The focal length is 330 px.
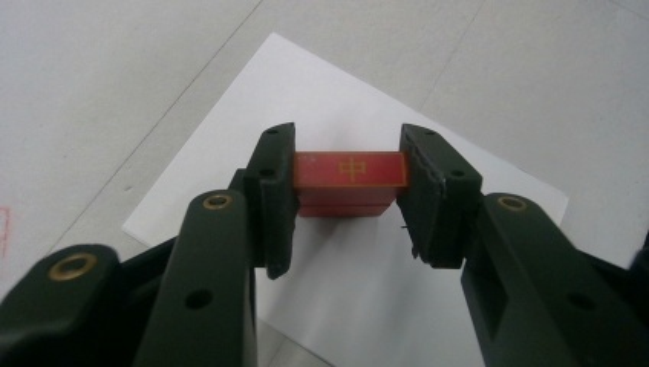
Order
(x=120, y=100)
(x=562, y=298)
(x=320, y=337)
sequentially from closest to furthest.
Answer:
1. (x=562, y=298)
2. (x=320, y=337)
3. (x=120, y=100)

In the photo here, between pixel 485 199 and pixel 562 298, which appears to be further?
pixel 485 199

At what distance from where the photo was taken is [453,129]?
0.145 metres

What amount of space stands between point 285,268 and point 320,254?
0.125 ft

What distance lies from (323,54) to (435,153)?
84 mm

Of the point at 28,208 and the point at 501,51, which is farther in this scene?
the point at 501,51

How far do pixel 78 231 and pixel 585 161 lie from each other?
21.2cm

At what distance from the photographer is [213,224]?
0.070m

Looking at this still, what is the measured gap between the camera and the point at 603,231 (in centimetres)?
13.7

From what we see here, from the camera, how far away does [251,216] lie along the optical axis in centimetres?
8.4

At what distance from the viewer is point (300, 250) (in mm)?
127

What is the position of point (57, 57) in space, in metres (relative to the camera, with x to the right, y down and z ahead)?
(-0.117, -0.056, 0.145)

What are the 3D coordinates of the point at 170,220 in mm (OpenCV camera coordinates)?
(-59, 15, 128)

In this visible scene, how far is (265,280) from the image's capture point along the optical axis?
12.4cm

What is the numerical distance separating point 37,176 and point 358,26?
151mm

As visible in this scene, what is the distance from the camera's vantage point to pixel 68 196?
0.129 m

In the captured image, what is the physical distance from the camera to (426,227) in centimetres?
8.9

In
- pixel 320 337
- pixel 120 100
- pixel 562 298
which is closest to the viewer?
pixel 562 298

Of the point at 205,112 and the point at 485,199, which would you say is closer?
the point at 485,199

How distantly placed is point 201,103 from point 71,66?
0.061 meters

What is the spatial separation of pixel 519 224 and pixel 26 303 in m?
0.090

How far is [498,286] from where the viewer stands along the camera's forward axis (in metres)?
0.074

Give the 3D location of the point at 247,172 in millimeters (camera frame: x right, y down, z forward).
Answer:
(-19, -3, 84)
